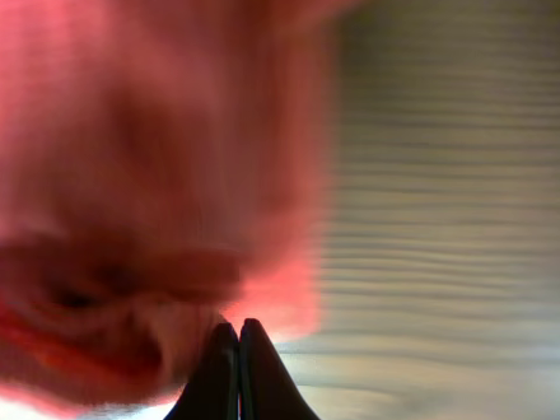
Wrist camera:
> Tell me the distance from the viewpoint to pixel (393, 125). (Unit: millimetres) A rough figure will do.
135 mm
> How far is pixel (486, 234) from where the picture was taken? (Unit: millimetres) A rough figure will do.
153 mm
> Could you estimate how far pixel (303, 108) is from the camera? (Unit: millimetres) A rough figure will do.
127 mm
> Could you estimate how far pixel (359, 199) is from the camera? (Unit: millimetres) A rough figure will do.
139 mm
